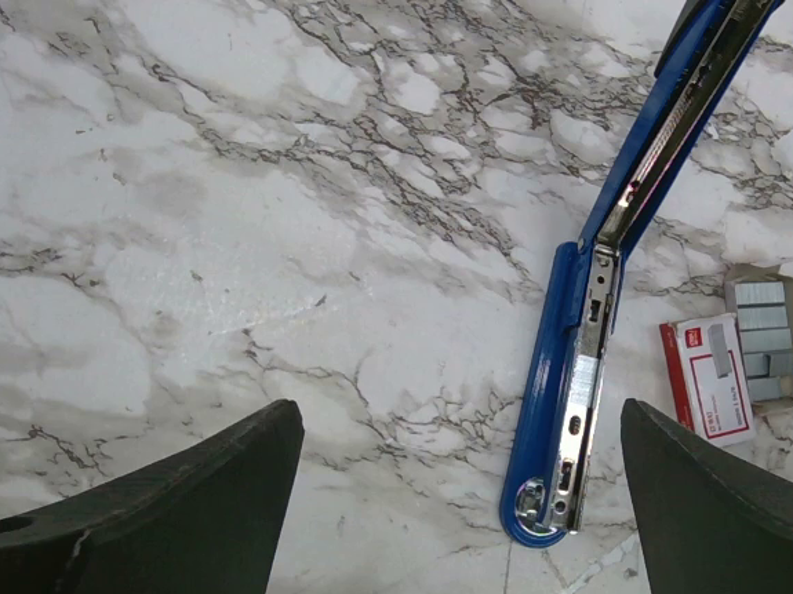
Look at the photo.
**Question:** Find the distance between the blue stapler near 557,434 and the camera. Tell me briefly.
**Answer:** About 27.5 cm.

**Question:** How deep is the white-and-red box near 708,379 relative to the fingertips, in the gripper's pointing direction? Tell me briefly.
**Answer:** About 10.0 cm.

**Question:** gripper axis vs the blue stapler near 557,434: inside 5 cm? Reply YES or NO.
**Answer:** NO

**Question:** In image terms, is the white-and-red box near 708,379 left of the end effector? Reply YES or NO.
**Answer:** NO

